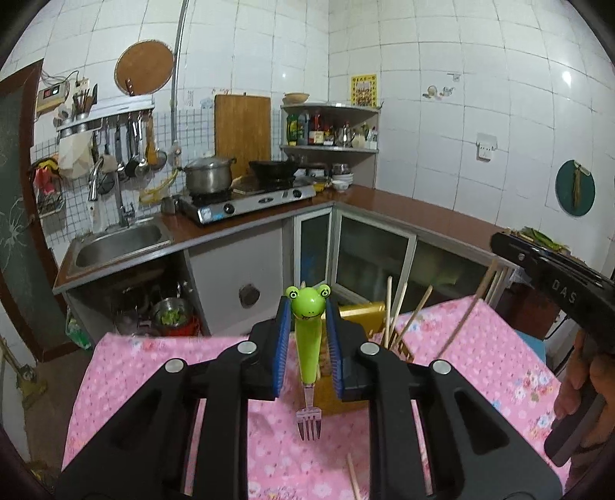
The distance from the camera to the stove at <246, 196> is 1.12 m.
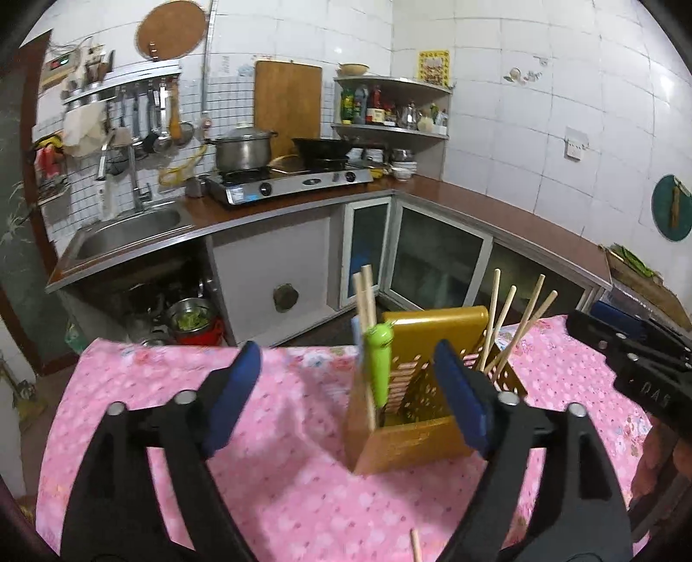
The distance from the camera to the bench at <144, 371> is 0.30 m.
